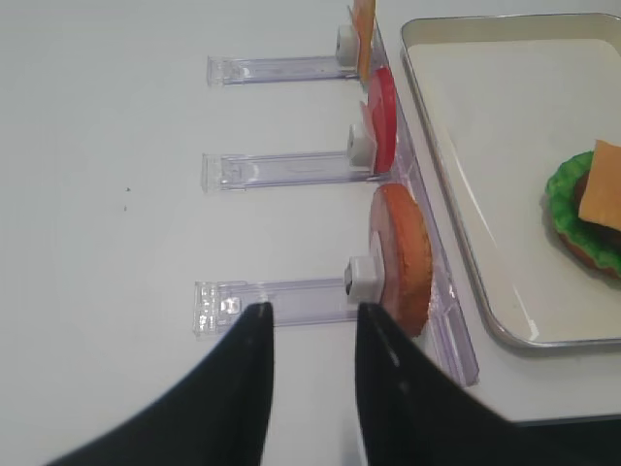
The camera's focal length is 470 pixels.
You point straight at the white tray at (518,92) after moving 208 millimeters right and 7 millimeters up.
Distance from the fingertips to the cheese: 290 millimeters.
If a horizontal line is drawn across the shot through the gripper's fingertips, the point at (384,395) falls below it.
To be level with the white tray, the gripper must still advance 380 millimeters.
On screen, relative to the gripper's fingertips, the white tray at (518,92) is higher.
